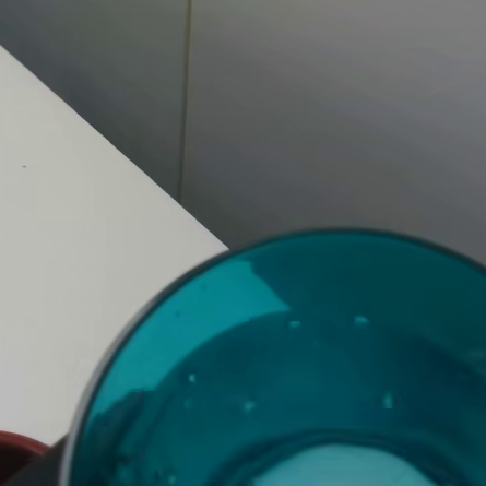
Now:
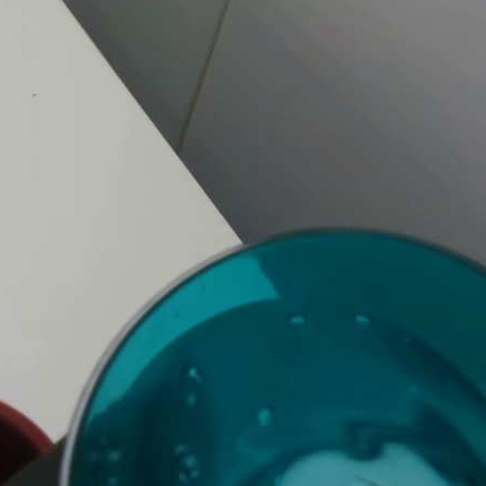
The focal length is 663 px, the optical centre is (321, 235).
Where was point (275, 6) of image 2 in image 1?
[234, 26]
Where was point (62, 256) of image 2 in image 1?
[74, 302]
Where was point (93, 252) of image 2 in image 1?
[102, 293]
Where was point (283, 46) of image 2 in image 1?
[250, 62]
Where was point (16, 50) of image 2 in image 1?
[1, 125]
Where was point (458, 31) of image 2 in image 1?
[401, 12]
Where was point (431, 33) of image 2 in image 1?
[378, 20]
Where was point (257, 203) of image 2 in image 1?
[262, 214]
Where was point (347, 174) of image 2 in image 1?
[335, 168]
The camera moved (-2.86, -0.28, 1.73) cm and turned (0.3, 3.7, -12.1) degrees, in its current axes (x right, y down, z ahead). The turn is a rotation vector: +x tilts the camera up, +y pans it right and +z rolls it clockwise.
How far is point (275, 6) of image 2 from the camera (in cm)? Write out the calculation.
Match in image 1: (234, 26)
Lens distortion: small
With the camera's turn undone = (234, 26) rotated by (-0.3, -3.7, 12.1) degrees = (236, 10)
Disparity in x = 236 - 275 = -39 px
Pixels from centre = 236 - 321 = -85 px
Depth = (focal length * move right - pixels from centre * move ahead) / disparity = (663 * (-2.86) - (-85) * 1.73) / (-39) = (-1896.18 - (-147.05)) / (-39) = -1749.13 / (-39) = 44.8 cm
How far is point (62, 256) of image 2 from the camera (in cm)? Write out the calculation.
Match in image 1: (74, 302)
Lens distortion: small
With the camera's turn undone = (74, 302) rotated by (-0.3, -3.7, 12.1) degrees = (15, 248)
Disparity in x = 15 - 62 = -47 px
Pixels from centre = 15 - 321 = -306 px
Depth = (focal length * move right - pixels from centre * move ahead) / disparity = (663 * (-2.86) - (-306) * 1.73) / (-47) = (-1896.18 - (-529.38)) / (-47) = -1366.8 / (-47) = 29.1 cm
